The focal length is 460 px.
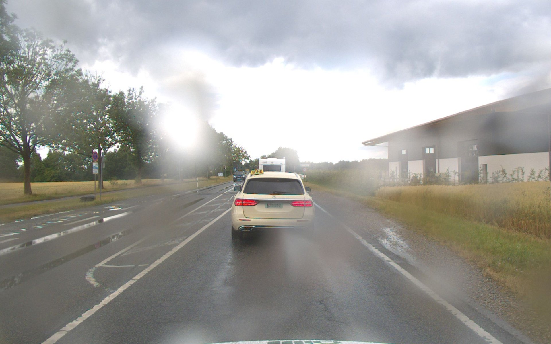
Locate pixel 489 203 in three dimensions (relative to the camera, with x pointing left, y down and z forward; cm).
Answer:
(-720, 112, 1595)

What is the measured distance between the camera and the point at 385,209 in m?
18.9

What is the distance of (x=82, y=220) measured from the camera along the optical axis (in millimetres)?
16376

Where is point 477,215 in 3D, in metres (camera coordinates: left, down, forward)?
(-7.02, 1.55, 16.45)

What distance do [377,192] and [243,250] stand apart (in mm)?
24239

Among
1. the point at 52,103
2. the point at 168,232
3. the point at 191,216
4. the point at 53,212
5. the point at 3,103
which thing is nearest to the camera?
the point at 168,232

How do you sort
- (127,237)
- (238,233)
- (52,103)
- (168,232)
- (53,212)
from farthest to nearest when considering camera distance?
(52,103) → (53,212) → (168,232) → (127,237) → (238,233)

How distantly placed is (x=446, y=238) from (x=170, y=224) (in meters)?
7.51

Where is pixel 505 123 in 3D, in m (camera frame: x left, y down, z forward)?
(-23.14, -4.47, 47.46)

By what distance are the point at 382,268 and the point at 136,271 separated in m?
3.82

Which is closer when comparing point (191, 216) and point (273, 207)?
point (273, 207)

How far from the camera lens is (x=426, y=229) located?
12.2 meters

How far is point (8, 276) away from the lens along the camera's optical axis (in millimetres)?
7077

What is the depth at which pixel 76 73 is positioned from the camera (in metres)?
35.3

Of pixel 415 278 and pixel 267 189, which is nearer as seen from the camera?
pixel 415 278

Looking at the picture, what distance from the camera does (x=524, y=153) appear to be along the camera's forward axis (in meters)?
44.1

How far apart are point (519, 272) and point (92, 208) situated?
20587 mm

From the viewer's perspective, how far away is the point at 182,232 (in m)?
11.5

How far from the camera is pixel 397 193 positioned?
1097 inches

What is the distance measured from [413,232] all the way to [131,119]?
132 feet

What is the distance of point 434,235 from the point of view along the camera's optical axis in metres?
11.0

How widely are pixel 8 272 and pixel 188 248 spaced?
3059 mm

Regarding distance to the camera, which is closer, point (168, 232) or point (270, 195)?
point (270, 195)
